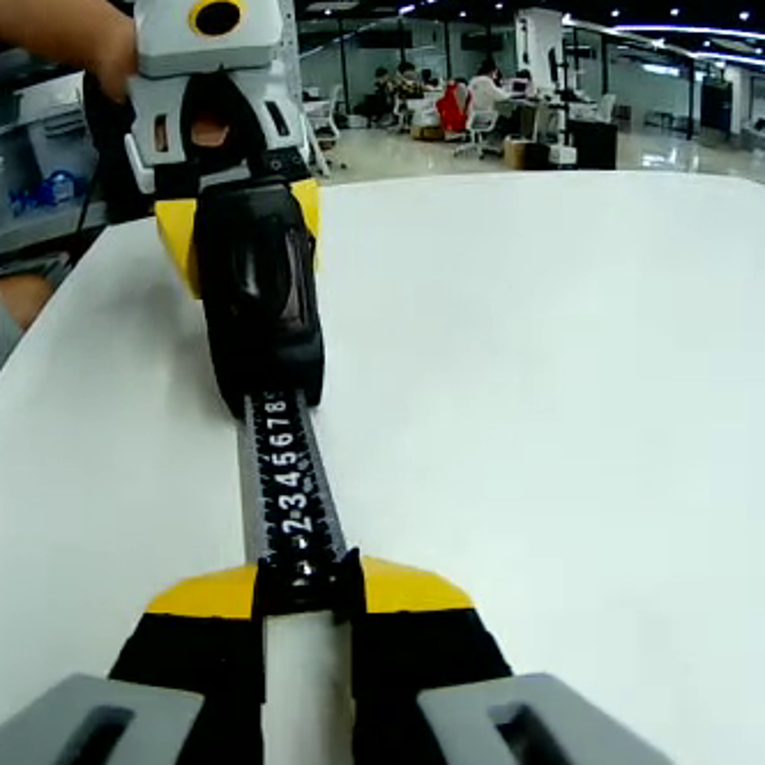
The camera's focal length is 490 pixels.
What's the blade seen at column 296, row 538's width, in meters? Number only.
0.023

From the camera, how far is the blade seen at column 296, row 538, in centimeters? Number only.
12.6

